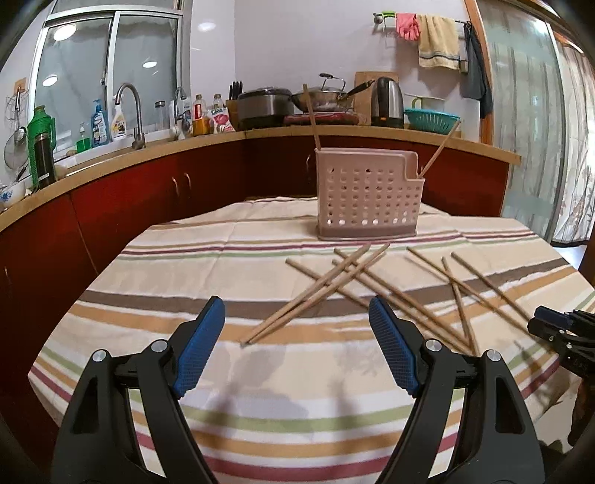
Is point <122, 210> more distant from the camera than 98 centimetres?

no

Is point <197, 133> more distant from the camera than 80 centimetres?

yes

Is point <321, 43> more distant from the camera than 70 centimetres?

yes

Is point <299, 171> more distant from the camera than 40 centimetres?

yes

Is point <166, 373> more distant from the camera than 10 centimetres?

no

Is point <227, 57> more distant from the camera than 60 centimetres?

yes

